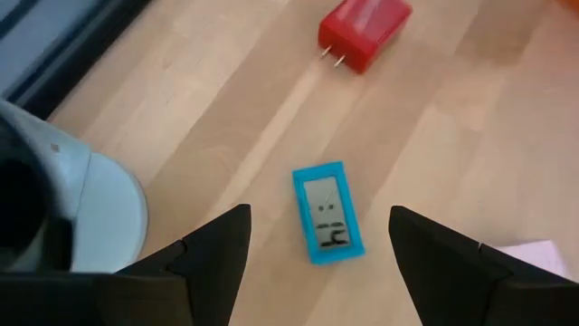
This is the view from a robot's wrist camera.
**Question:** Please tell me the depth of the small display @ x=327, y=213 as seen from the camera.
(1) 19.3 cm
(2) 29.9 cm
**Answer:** (1)

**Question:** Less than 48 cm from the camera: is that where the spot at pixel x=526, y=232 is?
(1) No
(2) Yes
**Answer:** (2)

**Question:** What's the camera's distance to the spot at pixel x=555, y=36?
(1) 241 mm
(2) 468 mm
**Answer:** (1)

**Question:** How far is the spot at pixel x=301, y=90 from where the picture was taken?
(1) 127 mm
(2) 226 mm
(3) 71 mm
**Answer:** (2)

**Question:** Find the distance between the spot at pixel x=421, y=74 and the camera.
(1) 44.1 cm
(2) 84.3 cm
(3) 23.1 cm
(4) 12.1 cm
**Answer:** (3)

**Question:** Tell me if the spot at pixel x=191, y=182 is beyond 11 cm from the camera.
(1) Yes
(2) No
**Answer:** (1)

